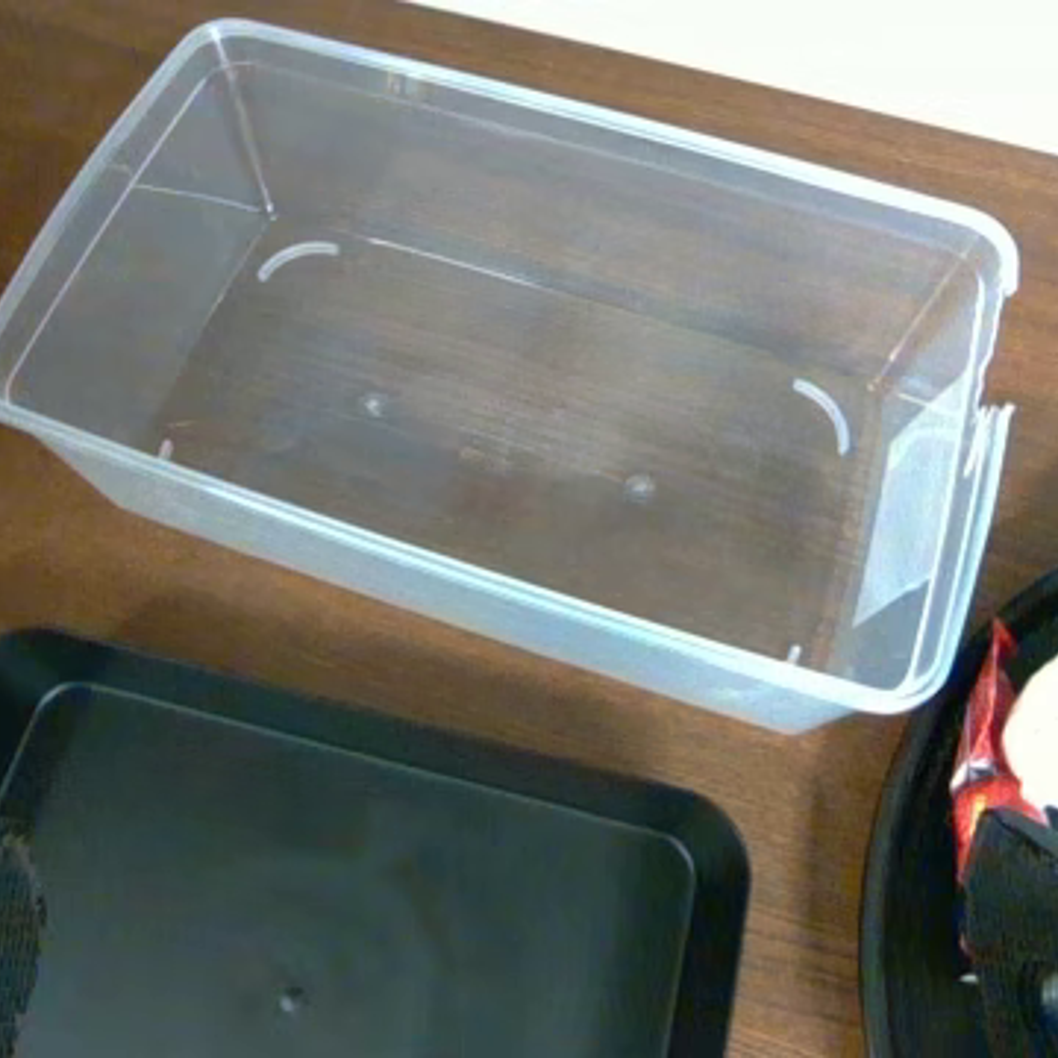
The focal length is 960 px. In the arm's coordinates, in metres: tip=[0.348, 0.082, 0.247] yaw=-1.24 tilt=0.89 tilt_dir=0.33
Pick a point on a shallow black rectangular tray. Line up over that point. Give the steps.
Shallow black rectangular tray: pixel (362, 886)
Going straight down, the gripper lands at: (505, 942)
Offset right in the image ≈ -0.050 m
Offset up in the image ≈ 0.018 m
Image right, in the arm's axes = (cos(yaw), sin(yaw)) = (cos(-1.24), sin(-1.24)) = (0.325, -0.946)
Image up, in the arm's axes = (-sin(yaw), cos(yaw)) = (0.946, 0.325)
Move = offset right * image right + offset up * image up = -0.050 * (0.325, -0.946) + 0.018 * (0.946, 0.325) = (0.001, 0.053) m
New position = tip + move = (0.348, 0.082) + (0.001, 0.053) = (0.349, 0.135) m
Distance to move = sqrt(0.001^2 + 0.053^2) = 0.053 m
Lined up to begin with (within 0.02 m)? 0.053 >= 0.02, so no
